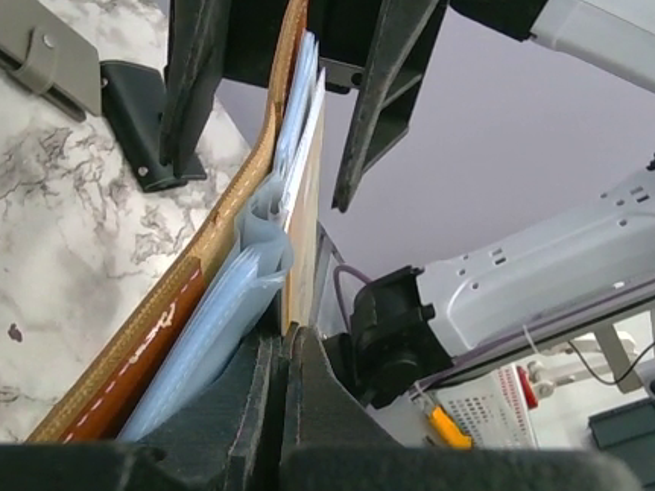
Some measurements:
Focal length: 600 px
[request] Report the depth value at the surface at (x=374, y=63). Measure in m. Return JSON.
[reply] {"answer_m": 0.194}
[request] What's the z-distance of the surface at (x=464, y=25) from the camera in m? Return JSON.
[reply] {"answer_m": 0.662}
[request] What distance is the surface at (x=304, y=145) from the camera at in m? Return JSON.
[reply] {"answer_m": 0.131}
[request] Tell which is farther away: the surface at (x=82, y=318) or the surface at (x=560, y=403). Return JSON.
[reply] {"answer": "surface at (x=560, y=403)"}
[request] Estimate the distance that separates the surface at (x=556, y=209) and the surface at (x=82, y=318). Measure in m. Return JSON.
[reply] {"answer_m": 0.597}
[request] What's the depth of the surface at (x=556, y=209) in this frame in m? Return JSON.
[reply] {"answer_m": 0.747}
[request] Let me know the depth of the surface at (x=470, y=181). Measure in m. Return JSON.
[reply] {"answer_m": 0.744}
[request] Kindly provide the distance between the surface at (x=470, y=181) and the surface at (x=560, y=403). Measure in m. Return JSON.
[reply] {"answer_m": 2.480}
